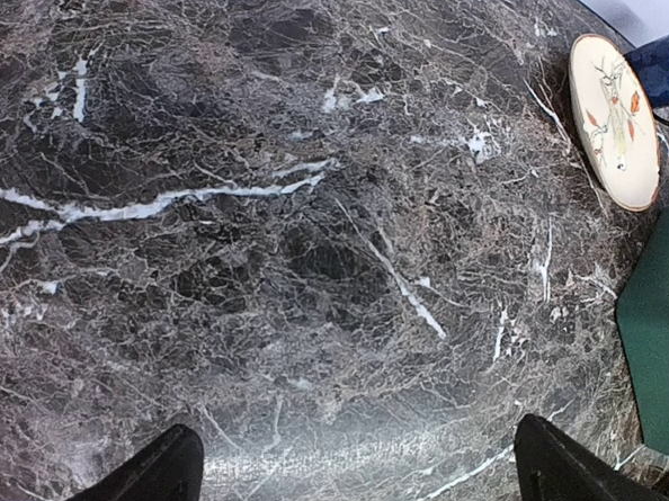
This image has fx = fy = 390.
the cream plate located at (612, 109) distance from viewpoint ... 344 millimetres.
the cream plate L/R of the jaws ... Right.
vertical error from the tool axis to the cream plate, wrist view ... Up 83 millimetres.
